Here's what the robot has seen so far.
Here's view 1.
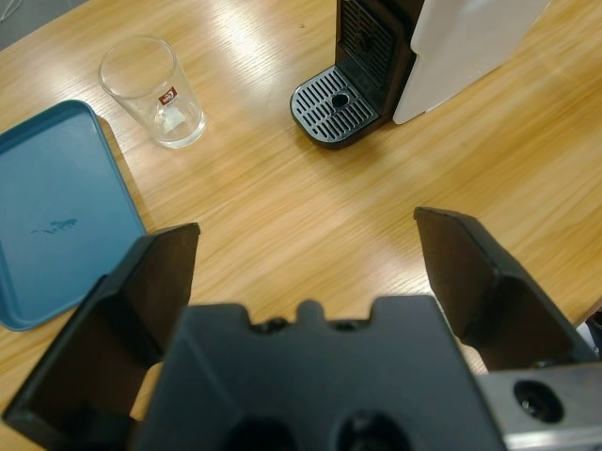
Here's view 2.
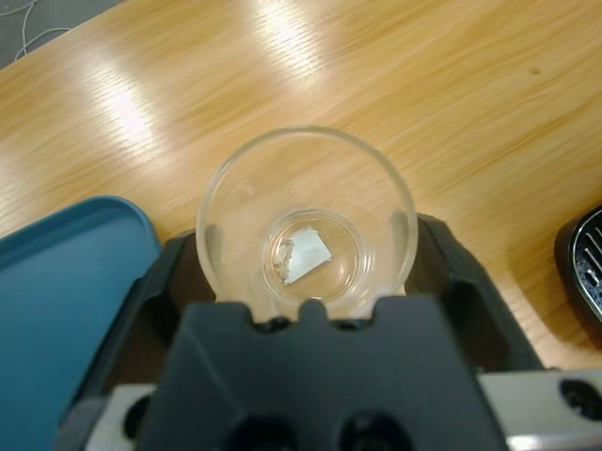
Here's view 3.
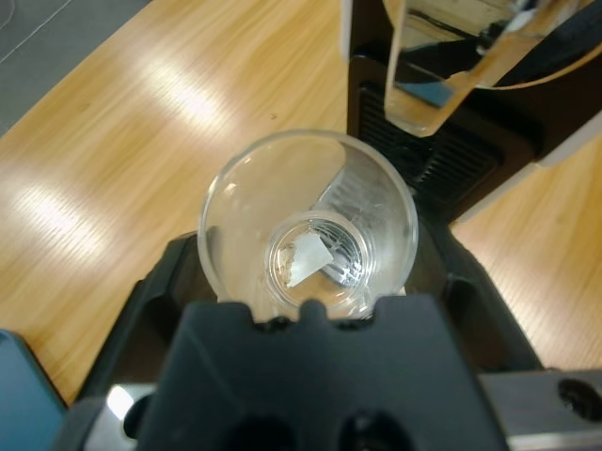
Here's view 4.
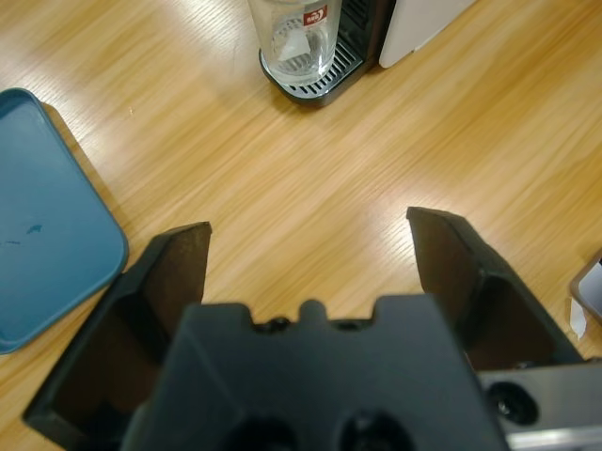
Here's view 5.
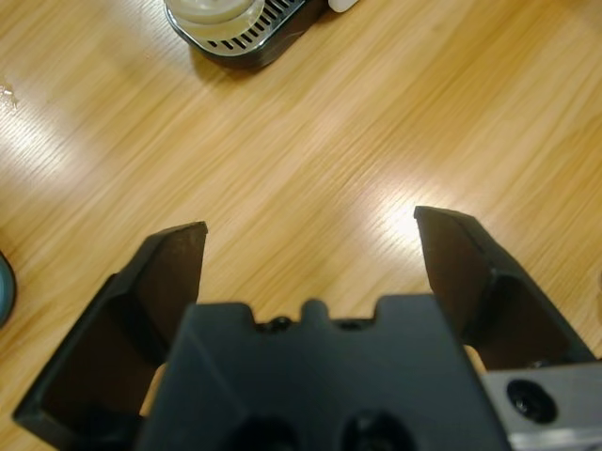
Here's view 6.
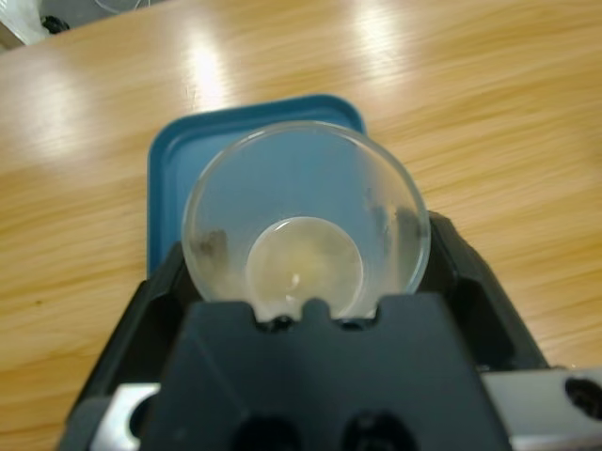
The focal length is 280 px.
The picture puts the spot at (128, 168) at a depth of 23.3 cm.
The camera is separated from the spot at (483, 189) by 20.5 cm.
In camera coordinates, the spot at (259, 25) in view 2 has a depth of 21.2 cm.
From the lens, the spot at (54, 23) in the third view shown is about 147.6 cm away.
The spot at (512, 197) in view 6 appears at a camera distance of 20.2 cm.
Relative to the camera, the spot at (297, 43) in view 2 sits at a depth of 20.7 cm.
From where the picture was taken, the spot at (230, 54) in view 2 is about 20.8 cm away.
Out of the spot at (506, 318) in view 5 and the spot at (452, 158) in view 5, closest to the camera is the spot at (506, 318) in view 5.
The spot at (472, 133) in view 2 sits 18.4 cm from the camera.
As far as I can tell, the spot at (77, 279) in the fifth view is 19.5 cm from the camera.
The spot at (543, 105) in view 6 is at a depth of 21.8 cm.
